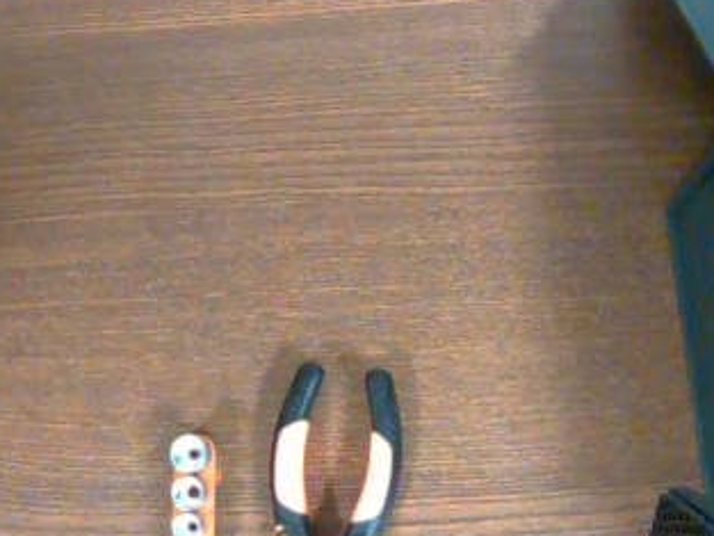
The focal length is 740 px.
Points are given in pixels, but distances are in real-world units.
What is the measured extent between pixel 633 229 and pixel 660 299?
3.4 cm

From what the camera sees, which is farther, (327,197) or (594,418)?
(327,197)

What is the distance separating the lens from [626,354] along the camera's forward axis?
32.7cm

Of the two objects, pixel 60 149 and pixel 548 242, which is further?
pixel 60 149

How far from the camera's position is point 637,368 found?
32.5cm

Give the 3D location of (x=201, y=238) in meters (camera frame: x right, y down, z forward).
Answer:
(-0.076, -0.015, 0.357)

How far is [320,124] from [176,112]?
0.076 metres

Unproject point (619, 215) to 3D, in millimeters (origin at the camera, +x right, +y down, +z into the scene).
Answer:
(118, -24, 345)

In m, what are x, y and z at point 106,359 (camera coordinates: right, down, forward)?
(-0.119, 0.043, 0.343)

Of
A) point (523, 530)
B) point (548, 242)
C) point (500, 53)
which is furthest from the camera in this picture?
point (500, 53)

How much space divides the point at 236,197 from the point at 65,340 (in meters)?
0.108

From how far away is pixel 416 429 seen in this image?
32.4 centimetres

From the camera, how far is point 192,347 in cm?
34.1

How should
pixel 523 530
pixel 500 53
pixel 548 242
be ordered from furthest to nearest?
1. pixel 500 53
2. pixel 548 242
3. pixel 523 530

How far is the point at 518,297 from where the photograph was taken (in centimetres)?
33.7

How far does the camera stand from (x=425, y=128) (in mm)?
365

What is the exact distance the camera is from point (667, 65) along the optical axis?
1.196 ft

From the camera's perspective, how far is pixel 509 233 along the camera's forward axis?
34.6cm

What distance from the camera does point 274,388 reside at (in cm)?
33.3

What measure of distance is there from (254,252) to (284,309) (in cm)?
3.2

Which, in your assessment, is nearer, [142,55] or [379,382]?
[379,382]

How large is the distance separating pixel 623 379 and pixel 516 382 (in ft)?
0.147

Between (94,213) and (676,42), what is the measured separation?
0.297 meters
